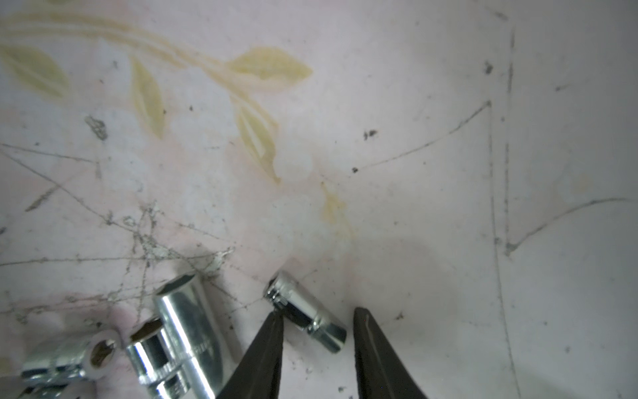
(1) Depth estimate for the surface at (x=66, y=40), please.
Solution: 8.2 centimetres
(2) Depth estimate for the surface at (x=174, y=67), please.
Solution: 8.2 centimetres
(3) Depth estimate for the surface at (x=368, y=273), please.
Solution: 9.4 centimetres
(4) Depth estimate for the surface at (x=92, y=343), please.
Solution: 9.1 centimetres
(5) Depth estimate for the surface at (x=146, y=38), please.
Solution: 8.1 centimetres
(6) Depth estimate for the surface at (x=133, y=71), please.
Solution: 8.3 centimetres
